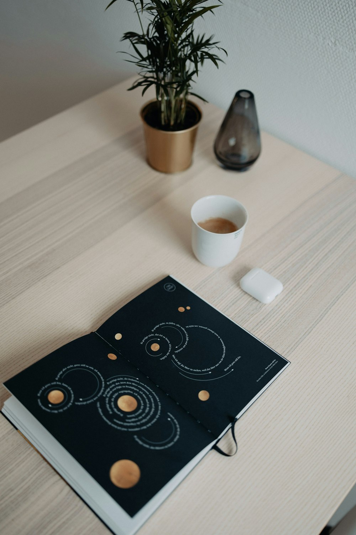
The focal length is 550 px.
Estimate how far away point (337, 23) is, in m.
0.80
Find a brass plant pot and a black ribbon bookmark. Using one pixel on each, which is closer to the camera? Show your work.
Brass plant pot: at (169, 143), depth ~ 86.8 cm
Black ribbon bookmark: at (234, 439), depth ~ 62.6 cm
Compare the depths: 62.6 < 86.8
Closer to the camera: black ribbon bookmark
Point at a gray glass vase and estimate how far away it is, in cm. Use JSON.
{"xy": [238, 134], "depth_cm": 88.7}
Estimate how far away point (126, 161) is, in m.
0.93
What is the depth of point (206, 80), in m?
1.04
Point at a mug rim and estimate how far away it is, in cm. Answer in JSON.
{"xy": [220, 197], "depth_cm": 77.2}
